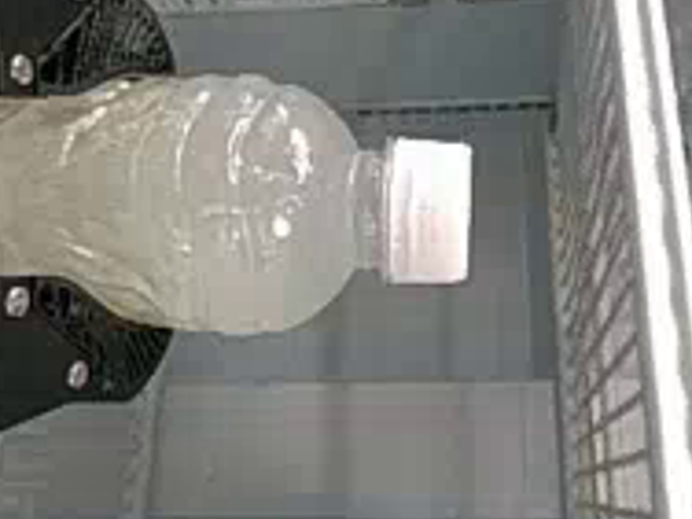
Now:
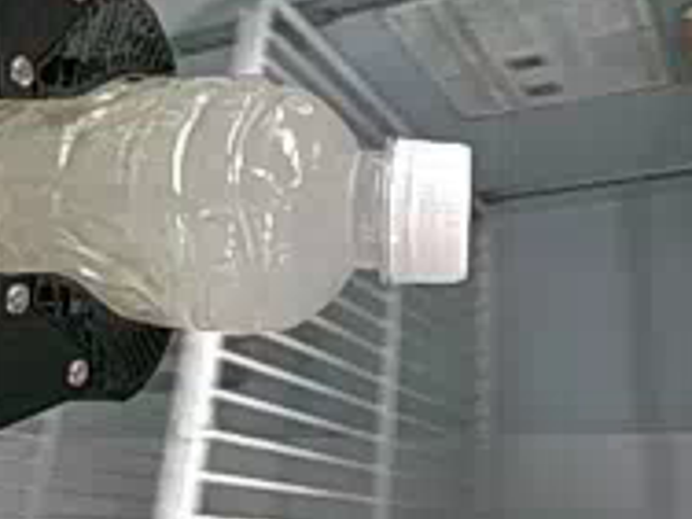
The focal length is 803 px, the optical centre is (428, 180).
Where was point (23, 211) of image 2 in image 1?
moved
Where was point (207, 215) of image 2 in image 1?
moved
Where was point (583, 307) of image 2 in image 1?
hidden
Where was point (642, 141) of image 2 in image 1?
[356, 69]
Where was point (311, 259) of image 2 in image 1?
moved
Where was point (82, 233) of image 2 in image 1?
moved
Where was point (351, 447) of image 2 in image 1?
out of view
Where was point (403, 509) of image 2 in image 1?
[16, 474]
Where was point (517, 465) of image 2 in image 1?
[184, 419]
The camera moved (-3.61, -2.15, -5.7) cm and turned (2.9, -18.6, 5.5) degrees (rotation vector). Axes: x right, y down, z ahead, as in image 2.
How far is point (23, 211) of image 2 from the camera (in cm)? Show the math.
Same point in image 1: it moved, so can't triangulate
Estimated depth ~ 14.0 cm
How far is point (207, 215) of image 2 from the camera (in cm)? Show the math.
Same point in image 1: it moved, so can't triangulate
Estimated depth ~ 14.7 cm
